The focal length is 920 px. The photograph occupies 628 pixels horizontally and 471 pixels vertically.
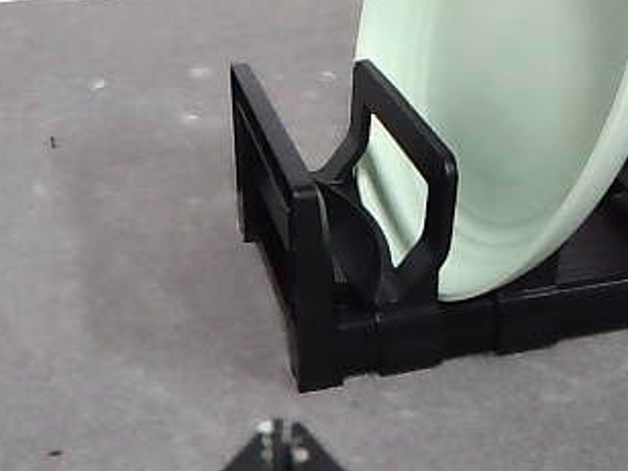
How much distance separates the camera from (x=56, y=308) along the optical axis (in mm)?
370

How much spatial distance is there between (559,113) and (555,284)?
0.065 metres

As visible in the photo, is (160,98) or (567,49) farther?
(160,98)

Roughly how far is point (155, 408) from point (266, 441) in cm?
20.4

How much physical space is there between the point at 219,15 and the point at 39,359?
40.4 cm

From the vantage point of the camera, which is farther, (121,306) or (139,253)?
(139,253)

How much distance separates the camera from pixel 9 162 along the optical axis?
1.593ft

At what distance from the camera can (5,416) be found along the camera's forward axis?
0.314 metres

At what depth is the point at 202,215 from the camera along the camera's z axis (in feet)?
1.425

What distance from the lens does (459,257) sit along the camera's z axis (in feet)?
1.089

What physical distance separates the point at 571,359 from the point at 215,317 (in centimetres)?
13.6

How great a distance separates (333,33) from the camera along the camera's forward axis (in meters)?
0.647

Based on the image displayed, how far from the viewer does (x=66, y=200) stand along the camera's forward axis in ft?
1.470

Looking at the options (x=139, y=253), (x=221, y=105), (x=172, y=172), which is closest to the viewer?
(x=139, y=253)

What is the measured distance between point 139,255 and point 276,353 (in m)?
0.094

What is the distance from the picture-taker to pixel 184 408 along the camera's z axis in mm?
317

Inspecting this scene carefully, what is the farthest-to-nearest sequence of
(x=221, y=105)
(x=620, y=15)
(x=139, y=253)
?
(x=221, y=105), (x=139, y=253), (x=620, y=15)

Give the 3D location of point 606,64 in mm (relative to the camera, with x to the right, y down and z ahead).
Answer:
(89, -52, 288)

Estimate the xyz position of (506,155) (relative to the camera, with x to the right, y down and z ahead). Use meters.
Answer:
(0.071, -0.029, 0.346)

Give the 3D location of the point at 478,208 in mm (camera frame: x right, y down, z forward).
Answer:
(62, -10, 354)

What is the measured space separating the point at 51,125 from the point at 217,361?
0.245m

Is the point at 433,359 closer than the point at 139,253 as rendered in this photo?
Yes

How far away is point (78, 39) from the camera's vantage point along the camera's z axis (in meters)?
0.649
